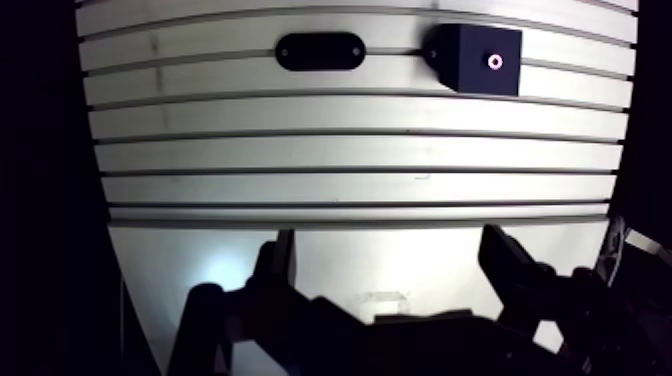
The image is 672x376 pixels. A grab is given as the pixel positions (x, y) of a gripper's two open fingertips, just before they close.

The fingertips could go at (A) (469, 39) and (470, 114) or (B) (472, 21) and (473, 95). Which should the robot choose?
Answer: B

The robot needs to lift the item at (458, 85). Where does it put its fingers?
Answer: [[471, 97], [474, 19]]

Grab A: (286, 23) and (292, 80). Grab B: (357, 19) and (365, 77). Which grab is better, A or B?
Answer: A

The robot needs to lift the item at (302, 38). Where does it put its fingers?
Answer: [[321, 24], [321, 77]]

